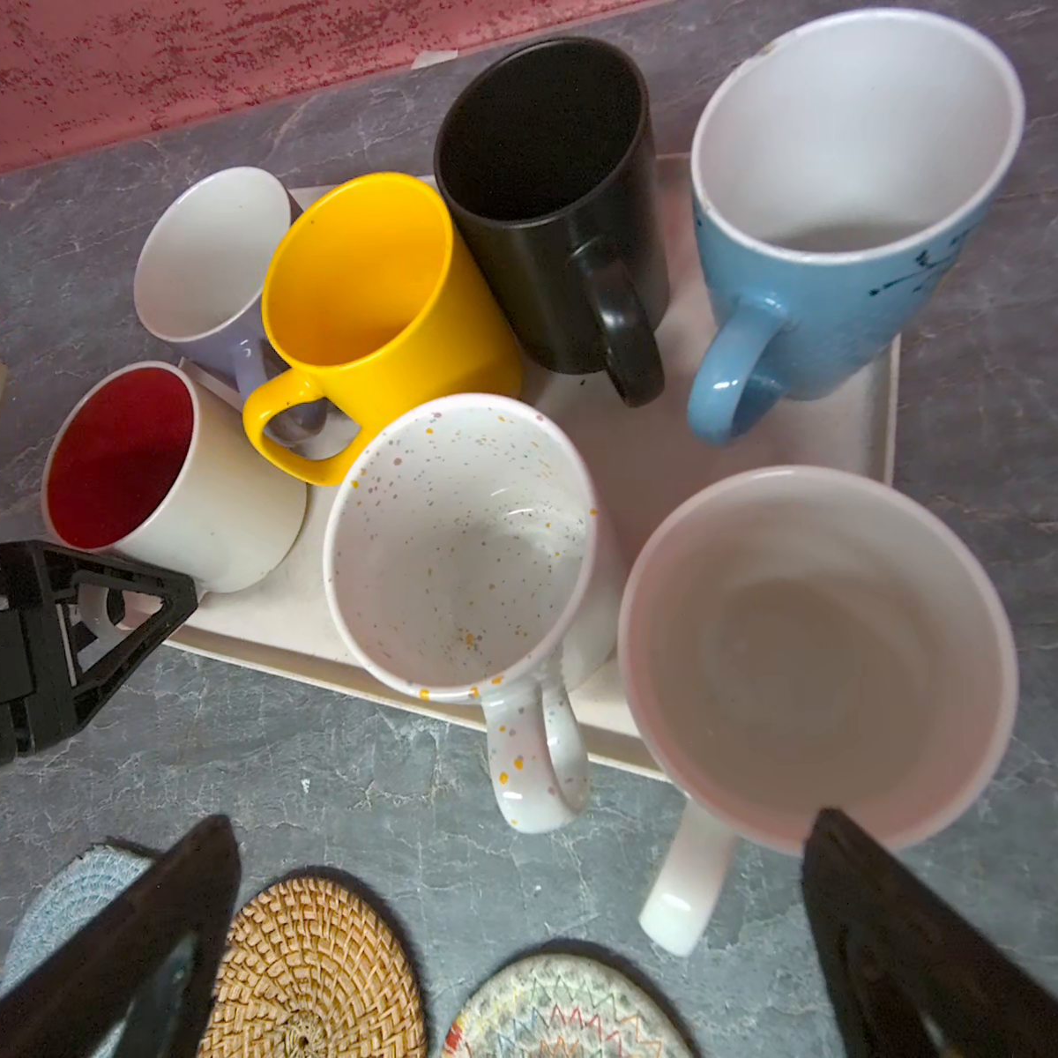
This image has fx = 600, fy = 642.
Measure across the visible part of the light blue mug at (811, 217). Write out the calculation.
Real span ≈ 8.0 cm
Edges: (693, 144), (931, 292)
Span in the image = √((931 - 693)² + (292 - 144)²) = 280 px
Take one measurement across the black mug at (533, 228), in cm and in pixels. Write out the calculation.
Real span ≈ 7.2 cm
Edges: (463, 236), (656, 216)
Span in the image = √((656 - 463)² + (236 - 216)²) = 194 px
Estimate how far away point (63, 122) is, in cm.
51.6
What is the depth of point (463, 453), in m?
0.21
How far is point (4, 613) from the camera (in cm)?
19.6
